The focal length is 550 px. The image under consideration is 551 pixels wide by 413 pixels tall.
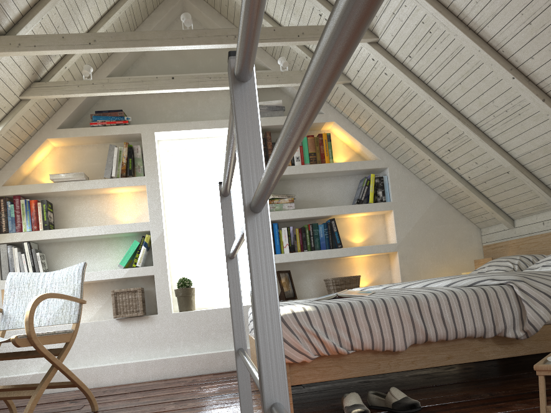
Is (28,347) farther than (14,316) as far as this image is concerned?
Yes

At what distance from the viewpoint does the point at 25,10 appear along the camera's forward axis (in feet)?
9.82

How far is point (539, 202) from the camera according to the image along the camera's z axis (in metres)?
3.40

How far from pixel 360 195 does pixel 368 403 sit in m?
2.26

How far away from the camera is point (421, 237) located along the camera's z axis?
4201 millimetres

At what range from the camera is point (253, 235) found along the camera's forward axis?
2.22 ft

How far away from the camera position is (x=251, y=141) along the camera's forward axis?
0.70 meters

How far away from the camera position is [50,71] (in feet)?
11.8

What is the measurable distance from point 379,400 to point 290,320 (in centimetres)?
49

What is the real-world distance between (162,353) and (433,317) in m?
2.27

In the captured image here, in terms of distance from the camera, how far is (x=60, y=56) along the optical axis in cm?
357

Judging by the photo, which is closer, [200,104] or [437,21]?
[437,21]

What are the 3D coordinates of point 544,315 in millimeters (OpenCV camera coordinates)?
(1088, 439, 2159)

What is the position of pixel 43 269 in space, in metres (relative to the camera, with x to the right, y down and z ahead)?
(-1.64, 0.45, 3.89)

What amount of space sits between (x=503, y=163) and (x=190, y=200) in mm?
2332

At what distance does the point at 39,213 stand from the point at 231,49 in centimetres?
192

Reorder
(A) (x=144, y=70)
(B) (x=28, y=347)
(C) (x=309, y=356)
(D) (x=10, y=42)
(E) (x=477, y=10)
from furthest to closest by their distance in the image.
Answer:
(A) (x=144, y=70) > (B) (x=28, y=347) > (D) (x=10, y=42) > (E) (x=477, y=10) > (C) (x=309, y=356)

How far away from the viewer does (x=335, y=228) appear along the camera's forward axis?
4167mm

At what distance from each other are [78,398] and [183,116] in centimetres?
221

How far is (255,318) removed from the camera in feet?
2.17

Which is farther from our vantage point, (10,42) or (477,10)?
(10,42)

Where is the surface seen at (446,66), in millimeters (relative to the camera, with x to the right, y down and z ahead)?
(907, -733, 2975)

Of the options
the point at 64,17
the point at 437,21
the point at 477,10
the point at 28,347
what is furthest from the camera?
the point at 28,347
